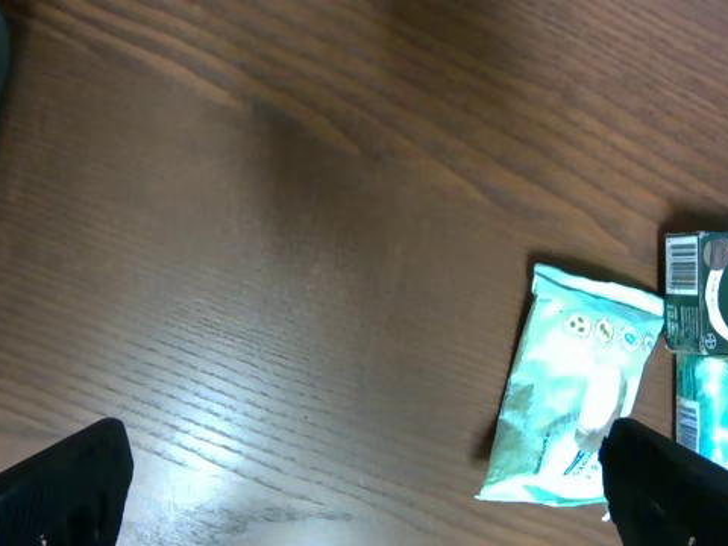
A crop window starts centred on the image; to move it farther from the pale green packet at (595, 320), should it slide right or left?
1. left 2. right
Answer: 1
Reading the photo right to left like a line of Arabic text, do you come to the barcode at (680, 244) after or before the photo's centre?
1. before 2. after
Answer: 1
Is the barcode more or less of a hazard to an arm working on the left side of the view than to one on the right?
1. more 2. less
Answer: 2
